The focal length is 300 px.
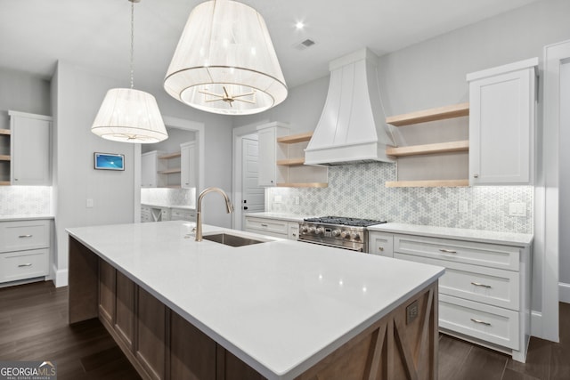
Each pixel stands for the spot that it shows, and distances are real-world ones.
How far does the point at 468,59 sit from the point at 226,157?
3983mm

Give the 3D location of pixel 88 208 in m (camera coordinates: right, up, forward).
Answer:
(-2.65, -0.25, 4.01)

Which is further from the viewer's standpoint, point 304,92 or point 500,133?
point 304,92

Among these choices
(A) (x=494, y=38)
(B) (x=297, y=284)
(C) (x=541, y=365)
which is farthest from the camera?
(A) (x=494, y=38)

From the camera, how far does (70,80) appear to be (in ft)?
12.6

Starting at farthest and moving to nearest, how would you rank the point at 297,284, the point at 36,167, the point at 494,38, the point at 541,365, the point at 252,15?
the point at 36,167 → the point at 494,38 → the point at 541,365 → the point at 252,15 → the point at 297,284

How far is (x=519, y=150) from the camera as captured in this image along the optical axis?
2.36 m

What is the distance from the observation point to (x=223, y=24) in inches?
53.7

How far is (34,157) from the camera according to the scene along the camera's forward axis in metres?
3.96

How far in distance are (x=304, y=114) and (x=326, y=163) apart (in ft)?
3.83

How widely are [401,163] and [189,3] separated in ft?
8.78

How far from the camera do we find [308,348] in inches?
27.9

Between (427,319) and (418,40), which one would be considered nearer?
(427,319)

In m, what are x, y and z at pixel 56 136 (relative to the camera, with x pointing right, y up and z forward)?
(-2.93, 0.69, 3.81)

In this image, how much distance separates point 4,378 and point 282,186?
3339mm

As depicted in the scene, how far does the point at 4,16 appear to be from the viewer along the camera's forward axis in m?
2.80

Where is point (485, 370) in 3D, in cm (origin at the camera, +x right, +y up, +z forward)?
(141, -127, 208)

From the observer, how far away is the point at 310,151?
12.5ft

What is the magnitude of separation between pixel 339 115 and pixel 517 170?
6.16ft

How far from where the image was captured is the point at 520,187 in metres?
2.60

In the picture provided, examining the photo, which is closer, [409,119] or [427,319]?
[427,319]

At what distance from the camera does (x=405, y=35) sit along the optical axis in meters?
3.15

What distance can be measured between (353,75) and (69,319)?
388 cm
